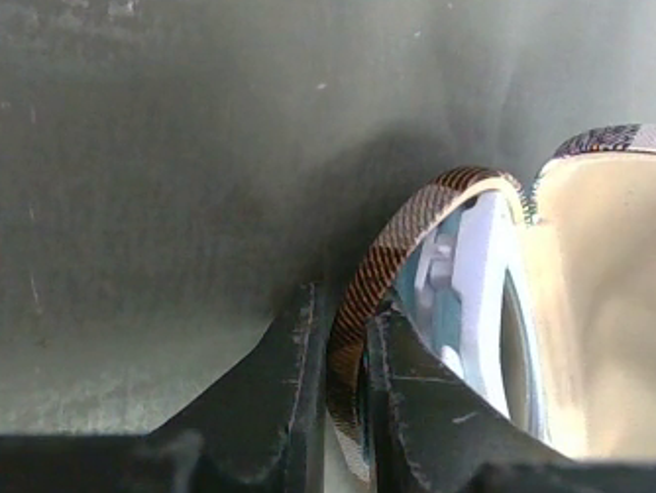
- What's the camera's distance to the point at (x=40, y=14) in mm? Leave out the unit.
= 99
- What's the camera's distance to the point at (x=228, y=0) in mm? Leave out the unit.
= 115
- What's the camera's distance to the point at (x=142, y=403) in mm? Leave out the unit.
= 137
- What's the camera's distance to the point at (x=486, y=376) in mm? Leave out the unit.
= 144
